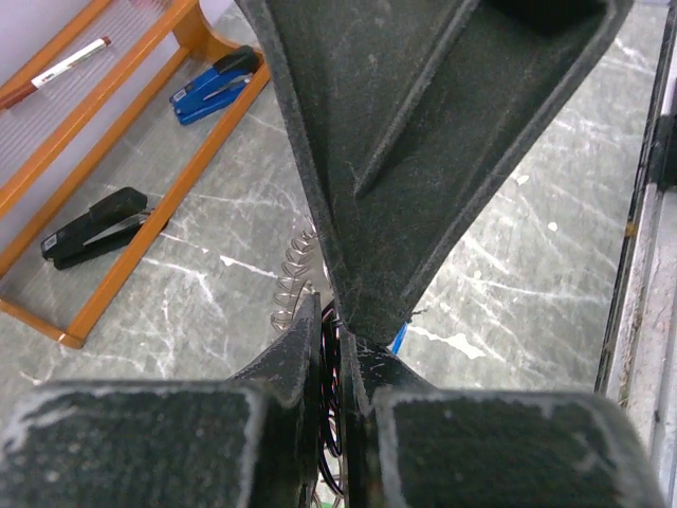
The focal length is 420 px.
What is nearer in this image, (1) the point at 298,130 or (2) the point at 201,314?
(1) the point at 298,130

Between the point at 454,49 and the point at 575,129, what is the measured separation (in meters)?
0.549

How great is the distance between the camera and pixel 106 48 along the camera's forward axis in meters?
0.497

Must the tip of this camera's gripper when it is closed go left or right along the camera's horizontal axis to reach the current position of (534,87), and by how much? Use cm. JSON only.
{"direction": "right", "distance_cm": 3.5}

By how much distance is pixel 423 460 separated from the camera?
31 mm

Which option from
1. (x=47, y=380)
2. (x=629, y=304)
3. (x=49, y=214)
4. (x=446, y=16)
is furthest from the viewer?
(x=49, y=214)

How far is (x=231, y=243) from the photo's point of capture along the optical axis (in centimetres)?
52.6

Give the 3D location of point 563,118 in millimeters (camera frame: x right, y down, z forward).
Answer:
(297, -182, 540)

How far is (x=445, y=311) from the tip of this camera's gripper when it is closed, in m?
0.320

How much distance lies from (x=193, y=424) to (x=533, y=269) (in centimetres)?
47.6

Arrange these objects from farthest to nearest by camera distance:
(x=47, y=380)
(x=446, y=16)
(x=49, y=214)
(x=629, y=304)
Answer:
(x=49, y=214), (x=47, y=380), (x=629, y=304), (x=446, y=16)

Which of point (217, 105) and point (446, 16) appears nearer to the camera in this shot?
point (446, 16)

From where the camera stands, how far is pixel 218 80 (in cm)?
60.7

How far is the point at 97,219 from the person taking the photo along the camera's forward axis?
503mm

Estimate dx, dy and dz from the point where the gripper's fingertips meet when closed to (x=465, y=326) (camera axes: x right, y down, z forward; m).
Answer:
(0.134, 0.054, 0.285)

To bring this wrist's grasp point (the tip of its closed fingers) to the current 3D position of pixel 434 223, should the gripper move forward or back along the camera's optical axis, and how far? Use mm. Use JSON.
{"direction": "back", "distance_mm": 62}

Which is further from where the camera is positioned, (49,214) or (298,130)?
(49,214)

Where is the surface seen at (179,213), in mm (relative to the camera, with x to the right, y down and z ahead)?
(-215, -59, 561)

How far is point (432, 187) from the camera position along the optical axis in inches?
3.32

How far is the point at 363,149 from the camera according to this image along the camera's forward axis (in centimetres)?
8.3

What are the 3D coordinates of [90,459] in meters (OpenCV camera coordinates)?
(-0.019, 0.015, 0.031)

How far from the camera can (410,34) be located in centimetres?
7.5

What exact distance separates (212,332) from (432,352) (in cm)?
24.6

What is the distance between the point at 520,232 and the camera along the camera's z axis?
0.474m

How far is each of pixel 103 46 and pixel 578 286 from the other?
607mm

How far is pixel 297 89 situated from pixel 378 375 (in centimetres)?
5.8

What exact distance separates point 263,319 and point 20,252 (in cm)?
36.7
